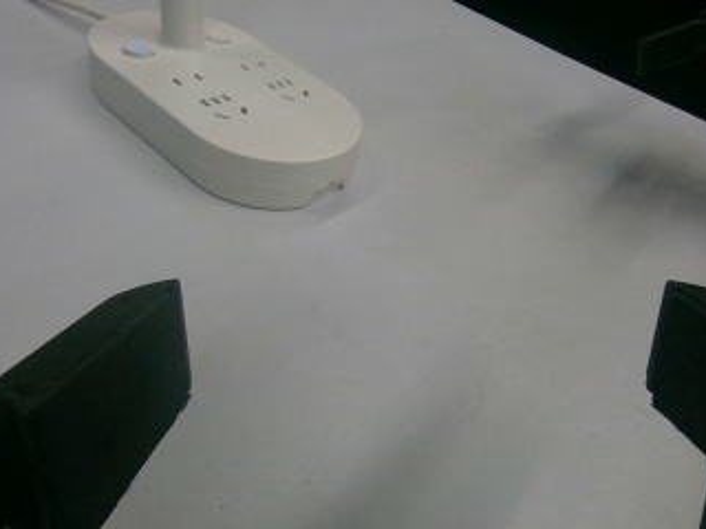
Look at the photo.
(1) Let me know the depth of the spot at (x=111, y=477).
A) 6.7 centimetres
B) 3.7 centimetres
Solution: A)
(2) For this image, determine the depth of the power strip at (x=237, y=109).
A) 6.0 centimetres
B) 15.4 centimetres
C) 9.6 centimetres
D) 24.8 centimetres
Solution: D)
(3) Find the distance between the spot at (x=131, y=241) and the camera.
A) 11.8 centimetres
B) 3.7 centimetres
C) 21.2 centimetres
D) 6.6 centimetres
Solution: C)
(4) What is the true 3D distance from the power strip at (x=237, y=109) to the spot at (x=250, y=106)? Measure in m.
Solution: 0.008 metres
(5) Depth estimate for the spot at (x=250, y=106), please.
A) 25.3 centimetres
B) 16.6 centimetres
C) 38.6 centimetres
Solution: A)
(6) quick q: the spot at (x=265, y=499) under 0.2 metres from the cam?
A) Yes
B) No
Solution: A)
